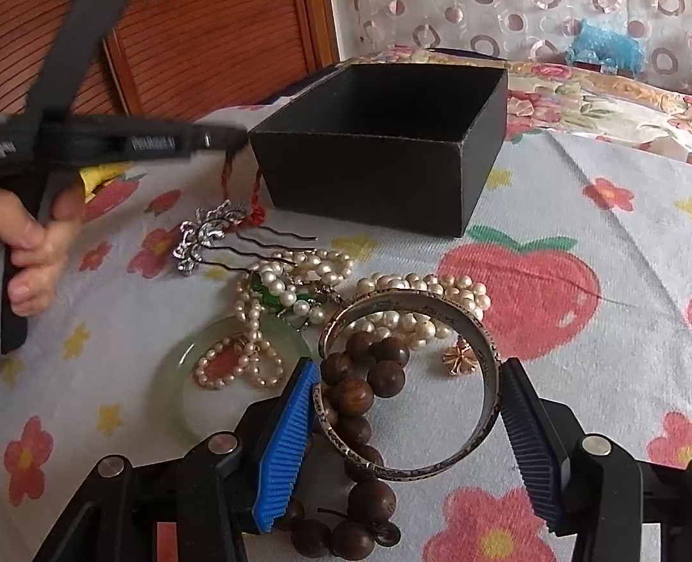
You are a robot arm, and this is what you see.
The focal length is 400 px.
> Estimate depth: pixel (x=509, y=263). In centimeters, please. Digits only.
18.2
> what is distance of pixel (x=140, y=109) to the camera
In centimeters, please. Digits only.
79.5
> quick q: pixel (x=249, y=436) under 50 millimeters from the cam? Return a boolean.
false
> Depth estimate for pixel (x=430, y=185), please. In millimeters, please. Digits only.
180
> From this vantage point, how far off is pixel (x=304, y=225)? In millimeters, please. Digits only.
236
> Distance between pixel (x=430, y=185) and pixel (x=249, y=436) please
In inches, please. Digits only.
5.5
